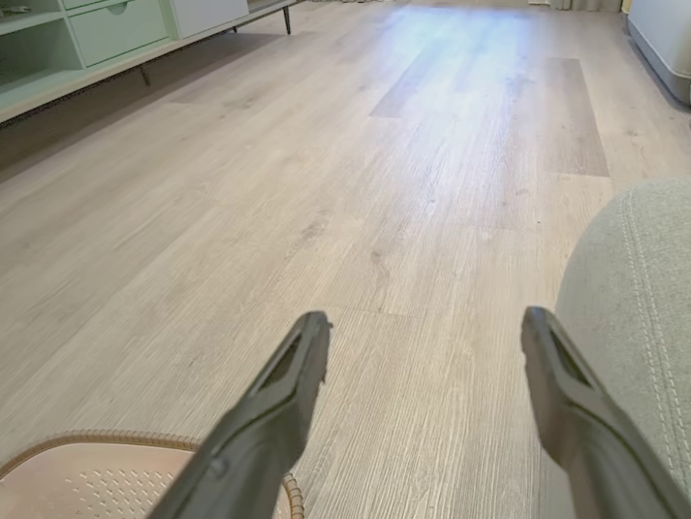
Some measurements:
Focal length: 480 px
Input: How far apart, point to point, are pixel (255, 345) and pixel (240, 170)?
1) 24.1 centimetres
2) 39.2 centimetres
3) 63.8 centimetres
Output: 3) 63.8 centimetres
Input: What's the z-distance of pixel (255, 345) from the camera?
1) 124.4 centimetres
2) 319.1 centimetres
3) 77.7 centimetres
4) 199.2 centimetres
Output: 3) 77.7 centimetres
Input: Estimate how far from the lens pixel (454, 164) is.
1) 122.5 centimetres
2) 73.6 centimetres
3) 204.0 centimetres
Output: 1) 122.5 centimetres
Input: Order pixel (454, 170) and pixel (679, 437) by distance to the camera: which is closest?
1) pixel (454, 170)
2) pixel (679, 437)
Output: 2) pixel (679, 437)
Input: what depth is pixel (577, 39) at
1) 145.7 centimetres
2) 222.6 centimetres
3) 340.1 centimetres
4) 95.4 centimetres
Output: 2) 222.6 centimetres
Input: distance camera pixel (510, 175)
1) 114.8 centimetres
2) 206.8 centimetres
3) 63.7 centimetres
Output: 1) 114.8 centimetres
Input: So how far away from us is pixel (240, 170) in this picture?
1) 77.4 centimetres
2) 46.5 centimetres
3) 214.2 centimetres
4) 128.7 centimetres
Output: 4) 128.7 centimetres
